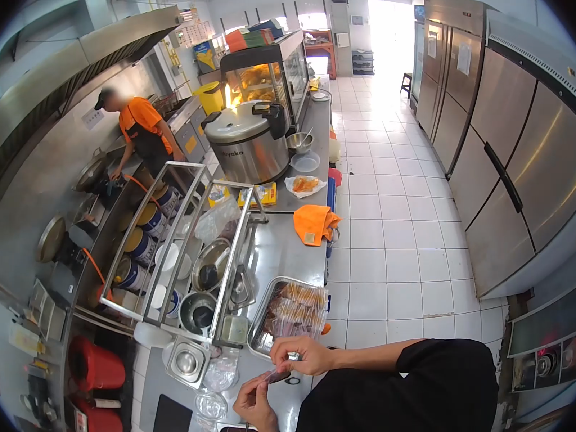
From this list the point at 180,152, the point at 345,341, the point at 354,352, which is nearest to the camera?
the point at 354,352

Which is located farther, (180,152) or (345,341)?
(180,152)

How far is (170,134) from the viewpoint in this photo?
154.4 cm

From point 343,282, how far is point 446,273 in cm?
92.1

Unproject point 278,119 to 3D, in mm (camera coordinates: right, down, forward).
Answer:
(-41, -448, 960)

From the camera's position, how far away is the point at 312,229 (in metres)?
0.91

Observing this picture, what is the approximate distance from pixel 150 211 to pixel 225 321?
178.2 centimetres

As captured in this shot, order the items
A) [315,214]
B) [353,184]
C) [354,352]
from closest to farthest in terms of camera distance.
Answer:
[354,352], [315,214], [353,184]

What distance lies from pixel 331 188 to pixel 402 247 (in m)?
0.83

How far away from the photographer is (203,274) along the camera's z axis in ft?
2.67

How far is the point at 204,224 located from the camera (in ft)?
2.97

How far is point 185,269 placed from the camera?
35.46 inches

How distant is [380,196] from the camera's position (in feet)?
6.76

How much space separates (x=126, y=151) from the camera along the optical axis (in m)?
1.50

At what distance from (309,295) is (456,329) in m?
1.47

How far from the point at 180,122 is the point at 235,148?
6.018ft

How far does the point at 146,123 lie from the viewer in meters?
1.38

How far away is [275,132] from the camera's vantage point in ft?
3.20

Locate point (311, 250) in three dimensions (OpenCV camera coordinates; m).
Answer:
(0.099, 0.146, 0.914)

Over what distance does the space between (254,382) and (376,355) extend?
25.1cm

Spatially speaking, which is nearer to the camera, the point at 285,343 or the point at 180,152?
the point at 285,343

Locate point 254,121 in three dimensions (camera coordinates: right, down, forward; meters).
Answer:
(-0.168, -0.478, 1.031)

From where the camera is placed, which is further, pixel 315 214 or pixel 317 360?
pixel 315 214
